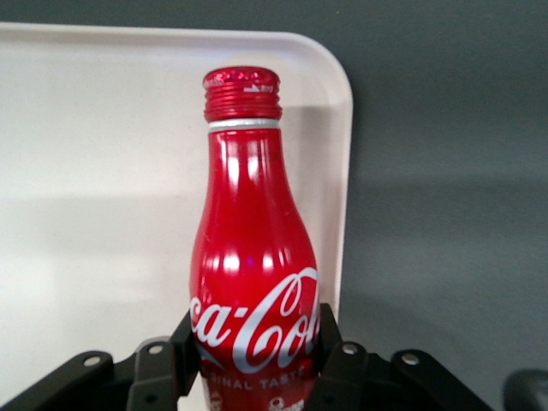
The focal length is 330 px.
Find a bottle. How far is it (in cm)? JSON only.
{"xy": [253, 276], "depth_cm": 11.2}
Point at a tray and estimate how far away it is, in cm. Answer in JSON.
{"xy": [104, 149], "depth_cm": 17.9}
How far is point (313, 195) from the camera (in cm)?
18.0
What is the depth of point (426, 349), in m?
0.190
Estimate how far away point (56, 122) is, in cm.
17.7
